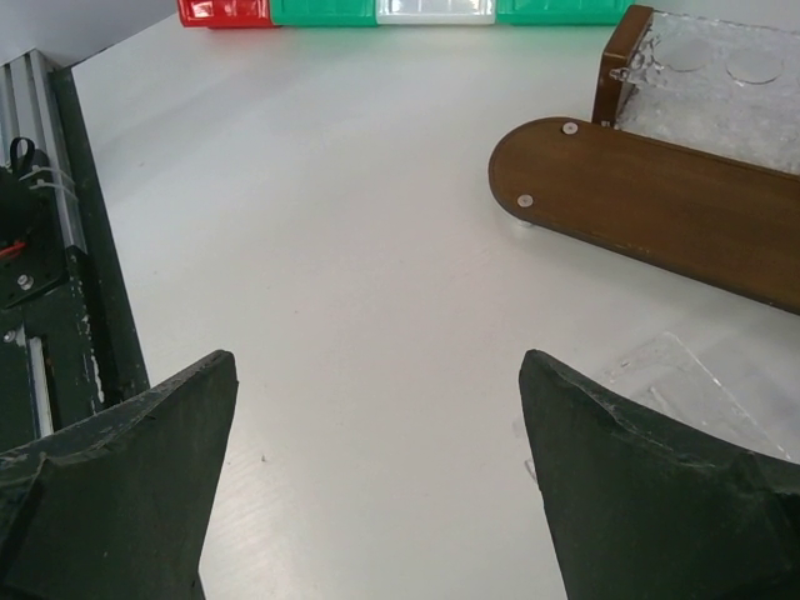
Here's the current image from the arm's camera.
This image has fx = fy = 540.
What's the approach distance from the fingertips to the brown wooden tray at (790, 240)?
It's 0.169 meters.
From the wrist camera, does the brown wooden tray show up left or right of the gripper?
For the brown wooden tray, it's right.
